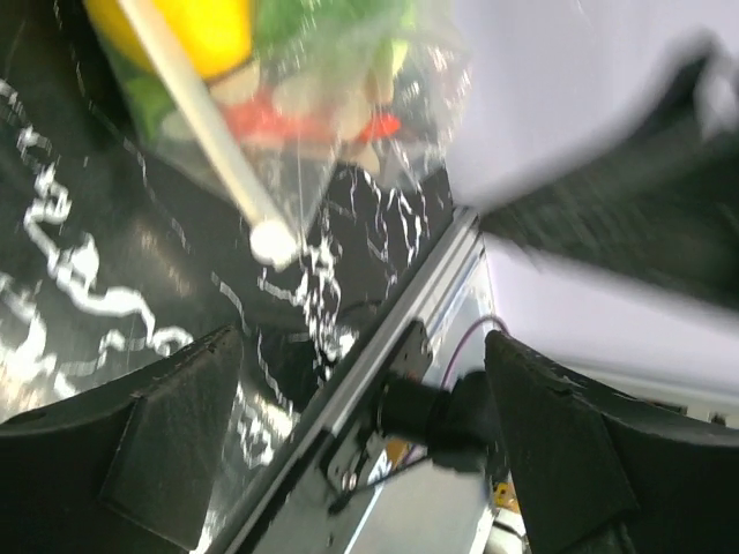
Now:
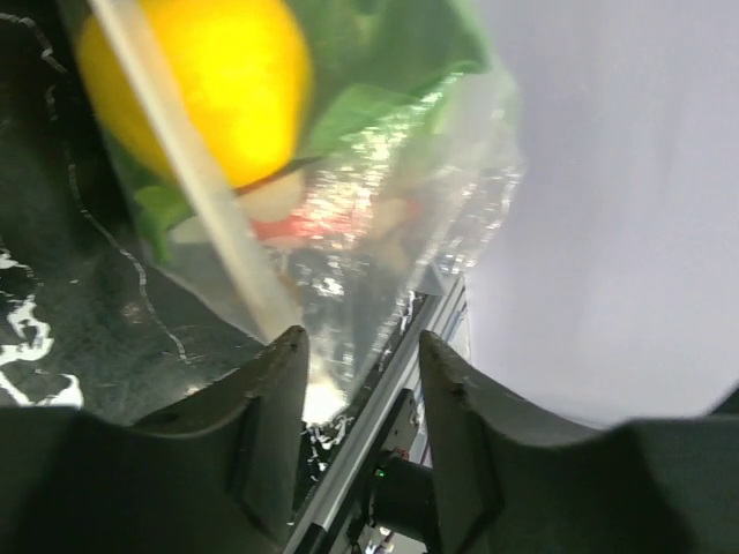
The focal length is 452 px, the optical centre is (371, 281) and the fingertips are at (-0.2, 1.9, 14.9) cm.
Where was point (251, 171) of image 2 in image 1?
[212, 61]
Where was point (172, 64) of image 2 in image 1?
out of view
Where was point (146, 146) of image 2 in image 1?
[122, 30]
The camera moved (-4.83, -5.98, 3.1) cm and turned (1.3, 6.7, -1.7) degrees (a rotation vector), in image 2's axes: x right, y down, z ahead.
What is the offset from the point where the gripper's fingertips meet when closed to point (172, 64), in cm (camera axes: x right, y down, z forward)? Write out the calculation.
Match in image 1: out of view, so can't triangulate
Estimated depth ≈ 13.3 cm
Right of the camera = (x − centre x) × depth ÷ focal length = (172 − 371) × 13.3 ÷ 452 = -5.9 cm
Down from the camera = (y − centre y) × depth ÷ focal length = (64 − 281) × 13.3 ÷ 452 = -6.4 cm
From the fingertips = (right, down, depth) − fingertips = (-5.9, -6.4, 13.3) − (-0.2, 1.9, 14.9) = (-5.7, -8.3, -1.6) cm
Between the fingers? no
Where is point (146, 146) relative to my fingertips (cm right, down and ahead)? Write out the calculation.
Match in image 1: (122, 30)
Lens distortion: small
Without the rotation = (122, 30) rotated by (-1.3, -6.7, 1.7) degrees = (60, 17)
Shift in y = 17 − 146 = -129 px
Pixels from centre = 17 − 281 = -264 px
Depth = (focal length × move down − pixels from centre × move ahead) ÷ shift = (452 × (-5.98) − (-264) × 3.1) ÷ (-129) = (-2702.96 − (-818.4)) ÷ (-129) = -1884.56 ÷ (-129) = 14.6 cm
Right of the camera = (x − centre x) × depth ÷ focal length = (146 − 371) × 14.6 ÷ 452 = -7.3 cm
Down from the camera = (y − centre y) × depth ÷ focal length = (146 − 281) × 14.6 ÷ 452 = -4.4 cm
From the fingertips = (right, down, depth) − fingertips = (-7.3, -4.4, 14.6) − (-0.2, 1.9, 14.9) = (-7.1, -6.3, -0.3) cm
Between the fingers? no
